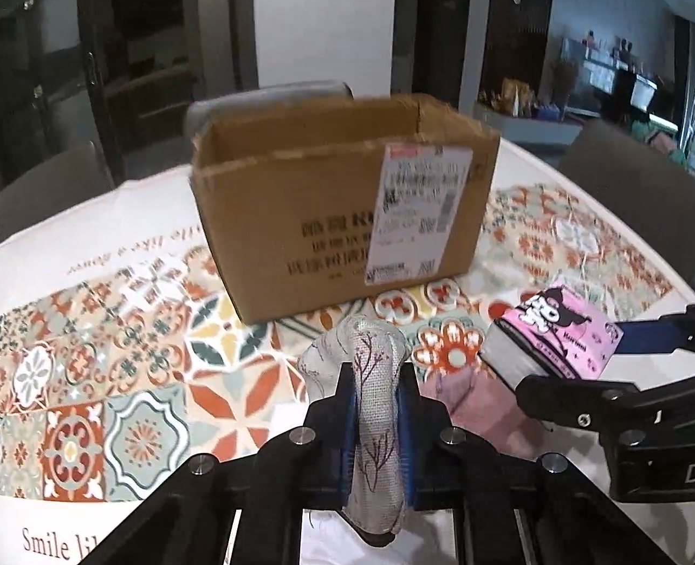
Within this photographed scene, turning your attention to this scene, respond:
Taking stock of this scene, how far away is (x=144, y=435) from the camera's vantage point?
0.214 meters

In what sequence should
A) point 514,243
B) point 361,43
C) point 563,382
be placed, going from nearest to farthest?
1. point 563,382
2. point 514,243
3. point 361,43

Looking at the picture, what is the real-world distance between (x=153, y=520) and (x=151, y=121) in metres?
3.533

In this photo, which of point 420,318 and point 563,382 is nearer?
point 563,382

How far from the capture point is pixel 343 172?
0.697 ft

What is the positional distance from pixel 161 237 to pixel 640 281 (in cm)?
65.0

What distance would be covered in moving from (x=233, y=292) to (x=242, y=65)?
1267 mm

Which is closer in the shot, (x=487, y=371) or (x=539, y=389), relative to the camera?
(x=539, y=389)

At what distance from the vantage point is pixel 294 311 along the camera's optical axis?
29.2 centimetres

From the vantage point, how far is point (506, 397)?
22.7cm

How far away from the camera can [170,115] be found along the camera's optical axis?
2593 mm

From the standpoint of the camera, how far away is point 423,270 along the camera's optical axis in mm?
303

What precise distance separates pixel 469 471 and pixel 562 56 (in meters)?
3.295

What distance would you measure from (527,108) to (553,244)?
7.621 ft

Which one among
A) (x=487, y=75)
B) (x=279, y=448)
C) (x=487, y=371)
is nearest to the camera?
(x=279, y=448)

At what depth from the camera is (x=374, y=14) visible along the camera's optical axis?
1064 mm

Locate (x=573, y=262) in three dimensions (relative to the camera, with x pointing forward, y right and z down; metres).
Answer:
(0.343, 0.277, -0.026)

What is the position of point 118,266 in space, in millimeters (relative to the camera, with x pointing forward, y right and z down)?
(366, -306, -22)

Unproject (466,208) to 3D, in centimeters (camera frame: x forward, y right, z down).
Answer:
(26.5, 10.0, -6.3)

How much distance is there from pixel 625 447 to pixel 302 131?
1.150 feet

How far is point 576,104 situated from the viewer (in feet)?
7.492

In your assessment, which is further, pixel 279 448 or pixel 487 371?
pixel 487 371

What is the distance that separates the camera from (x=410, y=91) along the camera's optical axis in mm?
3211
